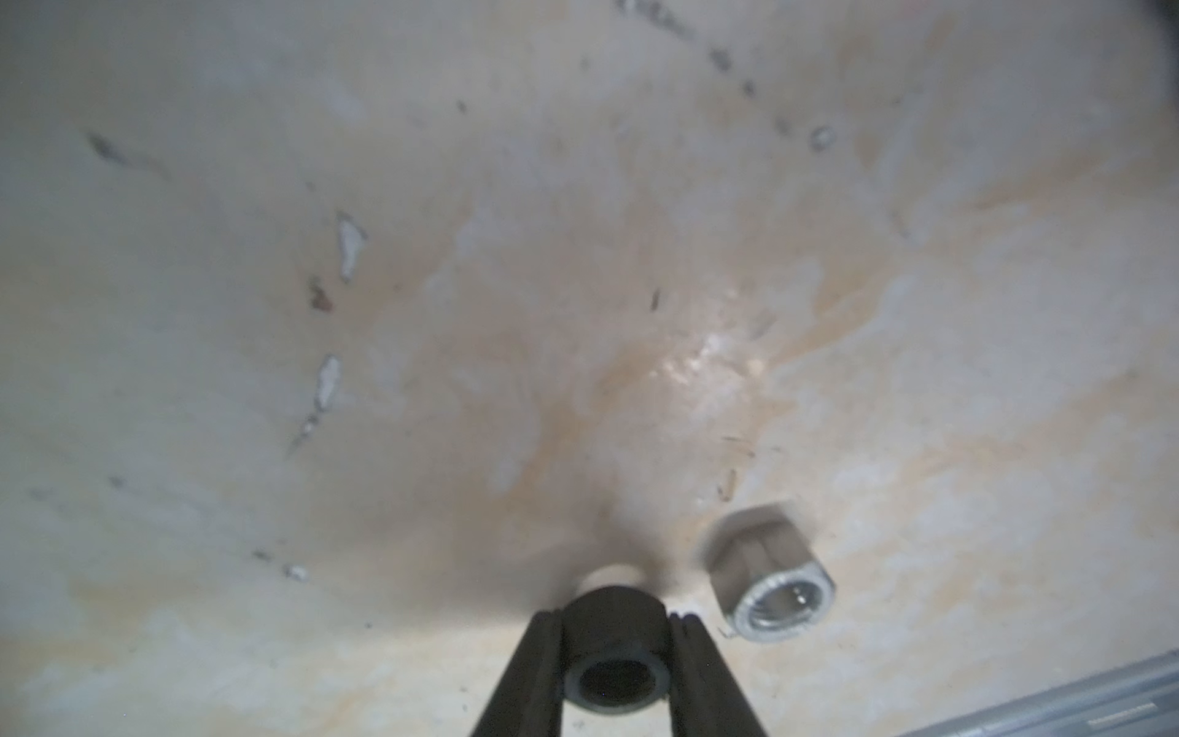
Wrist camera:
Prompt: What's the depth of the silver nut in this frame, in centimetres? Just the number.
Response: 8.8

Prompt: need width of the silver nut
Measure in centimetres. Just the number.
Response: 2.3

